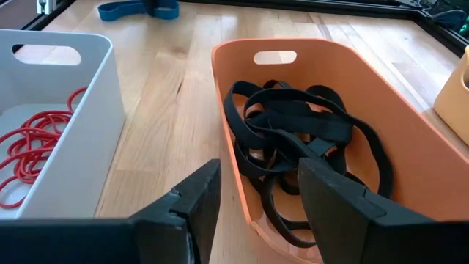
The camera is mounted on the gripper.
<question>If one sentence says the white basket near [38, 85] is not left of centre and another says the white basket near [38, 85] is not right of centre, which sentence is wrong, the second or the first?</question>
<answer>the first</answer>
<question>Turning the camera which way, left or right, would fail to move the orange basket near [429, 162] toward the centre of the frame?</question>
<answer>left</answer>
